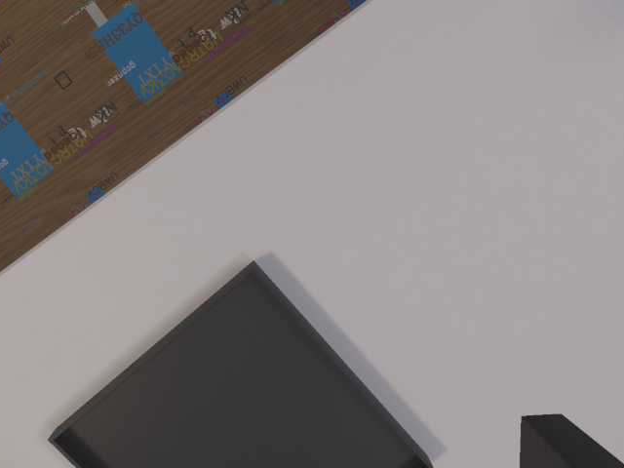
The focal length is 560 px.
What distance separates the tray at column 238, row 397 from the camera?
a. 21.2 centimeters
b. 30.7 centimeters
b.
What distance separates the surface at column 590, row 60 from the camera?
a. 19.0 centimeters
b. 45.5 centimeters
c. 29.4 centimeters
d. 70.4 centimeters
c.
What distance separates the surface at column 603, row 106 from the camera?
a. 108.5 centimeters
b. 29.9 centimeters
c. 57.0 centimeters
b.
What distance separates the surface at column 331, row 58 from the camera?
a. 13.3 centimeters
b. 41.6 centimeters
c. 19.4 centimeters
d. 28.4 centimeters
d.
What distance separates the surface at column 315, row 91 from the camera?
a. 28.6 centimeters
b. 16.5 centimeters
a.
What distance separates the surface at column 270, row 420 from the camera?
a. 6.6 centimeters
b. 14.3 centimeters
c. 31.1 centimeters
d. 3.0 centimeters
c.
